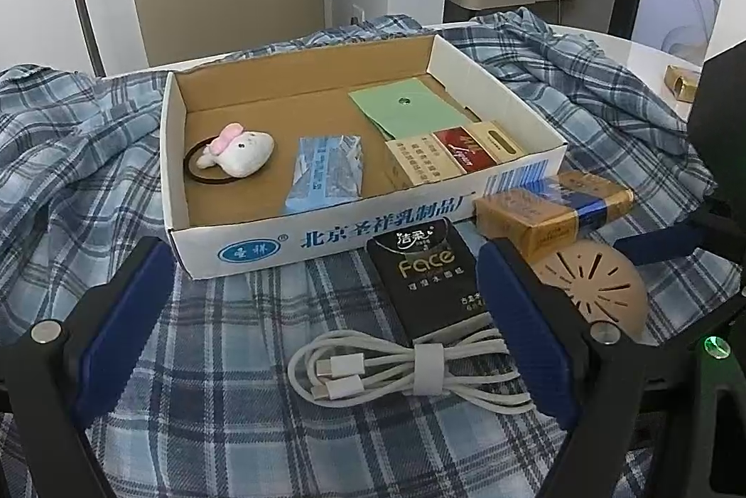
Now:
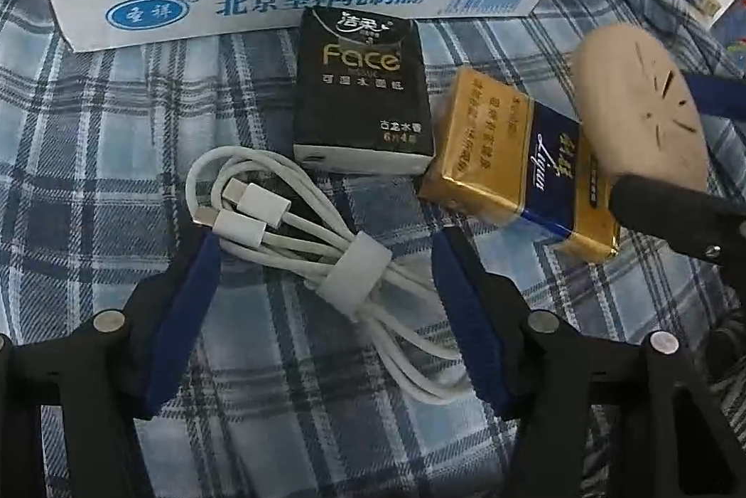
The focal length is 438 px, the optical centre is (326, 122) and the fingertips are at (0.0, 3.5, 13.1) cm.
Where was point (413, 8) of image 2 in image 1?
[451, 214]
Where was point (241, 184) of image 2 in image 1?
[327, 360]
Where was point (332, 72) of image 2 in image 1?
[413, 280]
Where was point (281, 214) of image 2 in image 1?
[362, 363]
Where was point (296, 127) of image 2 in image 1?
[376, 322]
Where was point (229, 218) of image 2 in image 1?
[332, 386]
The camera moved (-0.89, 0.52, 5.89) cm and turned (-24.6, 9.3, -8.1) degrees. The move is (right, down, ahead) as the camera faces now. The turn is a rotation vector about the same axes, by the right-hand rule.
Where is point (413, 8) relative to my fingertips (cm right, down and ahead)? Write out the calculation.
In image 1: (451, 214)
Lens distortion: too large to triangulate
Estimated depth ≈ 19.5 cm
Right of the camera ≈ 4.1 cm
Down from the camera ≈ -5.3 cm
From the fingertips = (right, down, depth) - fingertips = (4.1, -5.3, 19.5) - (0.0, 3.5, 13.1) = (4.1, -8.8, 6.4) cm
Between the fingers? no
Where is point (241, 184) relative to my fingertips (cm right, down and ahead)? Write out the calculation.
In image 1: (327, 360)
Lens distortion: too large to triangulate
Estimated depth ≈ 13.5 cm
Right of the camera = (x - centre x) · depth / focal length = (241 - 326) · 13.5 / 438 = -2.6 cm
Down from the camera = (y - centre y) · depth / focal length = (184 - 122) · 13.5 / 438 = 1.9 cm
From the fingertips = (right, down, depth) - fingertips = (-2.6, 1.9, 13.5) - (0.0, 3.5, 13.1) = (-2.6, -1.6, 0.4) cm
Between the fingers? maybe
